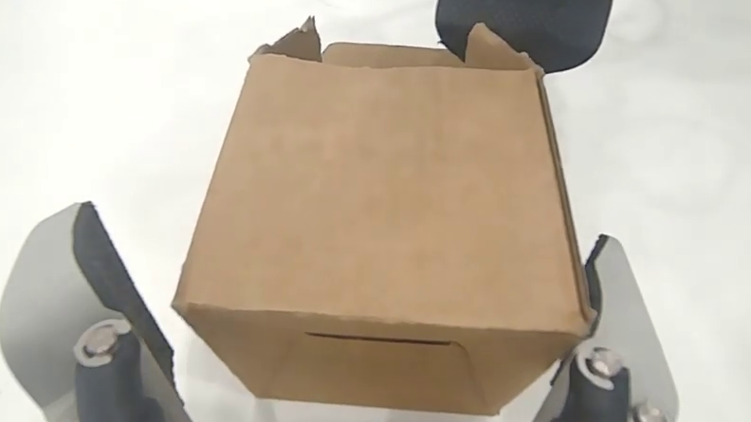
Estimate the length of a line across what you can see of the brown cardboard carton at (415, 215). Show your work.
Actual size ≈ 7.9 cm
Endpoints: (204, 202), (571, 226)
Size in the image = √((571 − 204)² + (226 − 202)²) = 368 px
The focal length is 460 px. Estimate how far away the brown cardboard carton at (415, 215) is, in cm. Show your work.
Distance = focal length × actual size / size in the image = 460 × 7.9 / 368 = 9.9 cm
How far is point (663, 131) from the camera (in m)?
0.22
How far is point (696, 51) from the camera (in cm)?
25.9
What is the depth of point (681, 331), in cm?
16.3
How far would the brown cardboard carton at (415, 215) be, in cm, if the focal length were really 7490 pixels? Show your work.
Distance = focal length × actual size / size in the image = 7490 × 7.9 / 368 = 160.8 cm
